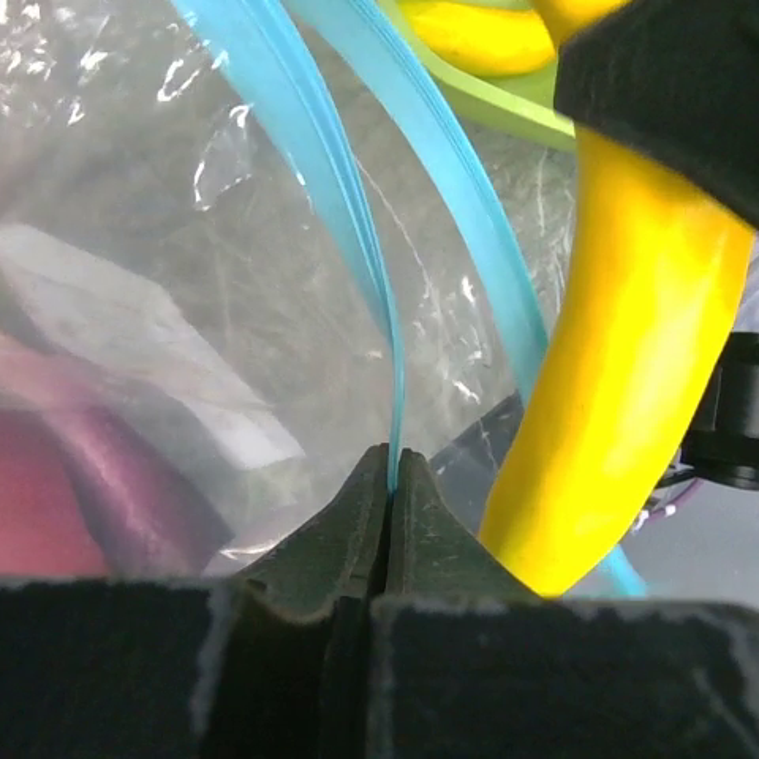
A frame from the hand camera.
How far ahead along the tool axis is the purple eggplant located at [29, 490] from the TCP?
approx. 0.06 metres

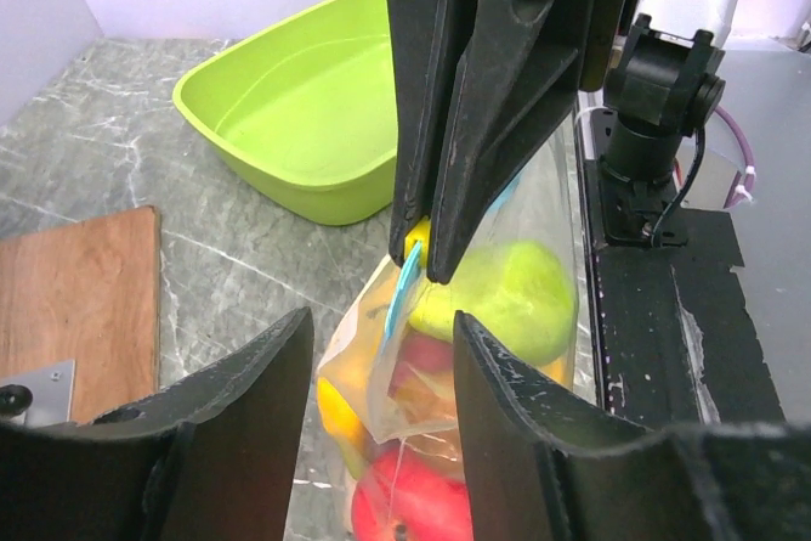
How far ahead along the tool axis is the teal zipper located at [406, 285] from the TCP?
approx. 0.01 metres

